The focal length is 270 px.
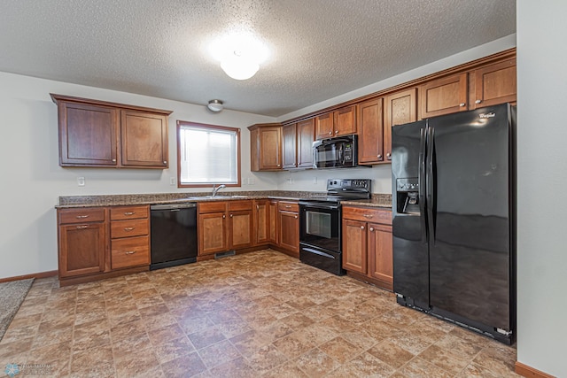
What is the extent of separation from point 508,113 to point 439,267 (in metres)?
1.29

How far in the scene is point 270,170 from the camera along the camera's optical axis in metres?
5.13

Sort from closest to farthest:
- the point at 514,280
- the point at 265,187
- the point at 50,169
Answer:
the point at 514,280 → the point at 50,169 → the point at 265,187

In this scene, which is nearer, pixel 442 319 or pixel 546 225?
pixel 546 225

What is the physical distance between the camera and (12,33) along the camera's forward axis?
7.89 ft

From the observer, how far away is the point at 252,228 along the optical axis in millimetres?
4613

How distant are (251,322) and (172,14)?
2.61 metres

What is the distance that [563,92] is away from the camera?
1.53m

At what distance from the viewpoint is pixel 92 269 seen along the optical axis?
3.29m

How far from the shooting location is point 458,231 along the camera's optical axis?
2170mm

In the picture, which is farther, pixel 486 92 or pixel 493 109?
pixel 486 92

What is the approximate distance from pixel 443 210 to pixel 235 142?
3833mm

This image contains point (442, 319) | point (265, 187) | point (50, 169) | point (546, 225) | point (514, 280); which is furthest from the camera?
point (265, 187)

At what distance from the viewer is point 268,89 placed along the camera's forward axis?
3.95 m

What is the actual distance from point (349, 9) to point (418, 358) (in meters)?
2.58

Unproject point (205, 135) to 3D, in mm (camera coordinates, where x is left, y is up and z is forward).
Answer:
(1388, 941, 4828)

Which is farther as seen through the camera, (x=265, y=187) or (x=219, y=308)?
(x=265, y=187)

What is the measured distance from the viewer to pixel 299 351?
1898 mm

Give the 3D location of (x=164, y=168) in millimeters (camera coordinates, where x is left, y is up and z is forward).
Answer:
(1804, 309, 4129)

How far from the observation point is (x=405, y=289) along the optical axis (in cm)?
256

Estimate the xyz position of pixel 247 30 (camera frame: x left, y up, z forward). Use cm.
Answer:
(32, 140, 241)

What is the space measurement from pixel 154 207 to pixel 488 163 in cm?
371

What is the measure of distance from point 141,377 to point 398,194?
96.4 inches
